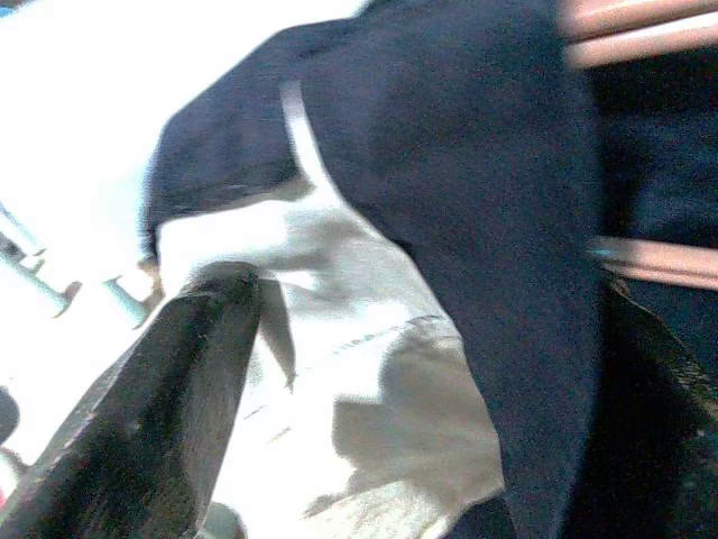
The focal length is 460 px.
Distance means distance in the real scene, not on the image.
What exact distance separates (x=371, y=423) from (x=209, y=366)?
1.74 inches

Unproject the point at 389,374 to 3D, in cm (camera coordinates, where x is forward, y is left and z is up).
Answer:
(9.8, -0.6, -2.3)

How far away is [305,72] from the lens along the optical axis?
0.251ft

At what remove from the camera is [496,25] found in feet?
0.200

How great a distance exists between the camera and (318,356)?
10.3 centimetres

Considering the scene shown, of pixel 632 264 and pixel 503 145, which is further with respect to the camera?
pixel 632 264

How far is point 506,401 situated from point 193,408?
0.158 ft

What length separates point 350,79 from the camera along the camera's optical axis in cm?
6.9

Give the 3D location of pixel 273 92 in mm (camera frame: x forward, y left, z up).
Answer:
(83, 17, 32)

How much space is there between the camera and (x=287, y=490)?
11.0cm

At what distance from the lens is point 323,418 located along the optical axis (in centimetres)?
10.4

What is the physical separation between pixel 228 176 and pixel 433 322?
0.050 metres

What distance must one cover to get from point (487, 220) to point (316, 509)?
81mm

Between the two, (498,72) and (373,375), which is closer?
(498,72)

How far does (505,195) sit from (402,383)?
0.166 ft

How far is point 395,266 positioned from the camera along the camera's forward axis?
0.291 ft

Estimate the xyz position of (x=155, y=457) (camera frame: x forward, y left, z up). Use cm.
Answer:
(6.0, 2.8, -2.5)

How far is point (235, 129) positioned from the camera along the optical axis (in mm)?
89

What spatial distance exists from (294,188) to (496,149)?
1.56 inches

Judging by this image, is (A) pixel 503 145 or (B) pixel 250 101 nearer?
(A) pixel 503 145

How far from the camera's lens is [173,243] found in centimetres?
10.2
